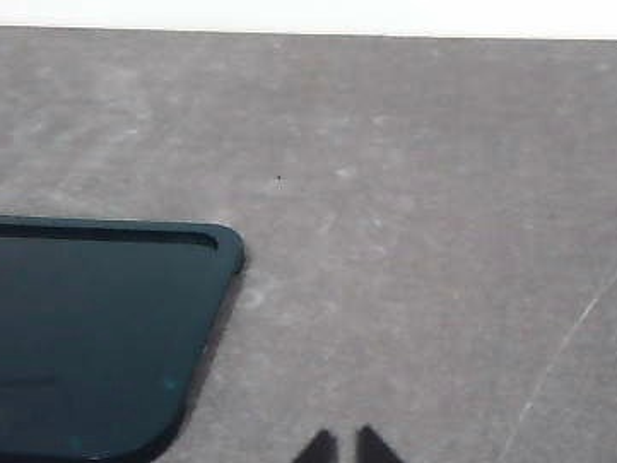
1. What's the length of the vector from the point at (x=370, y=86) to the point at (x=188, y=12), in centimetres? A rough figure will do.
about 21 cm
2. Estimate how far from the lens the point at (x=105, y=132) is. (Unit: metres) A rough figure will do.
about 0.53 m
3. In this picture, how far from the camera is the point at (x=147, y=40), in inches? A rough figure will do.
about 28 in
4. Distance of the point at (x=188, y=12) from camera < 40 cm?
no
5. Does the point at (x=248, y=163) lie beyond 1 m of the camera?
no
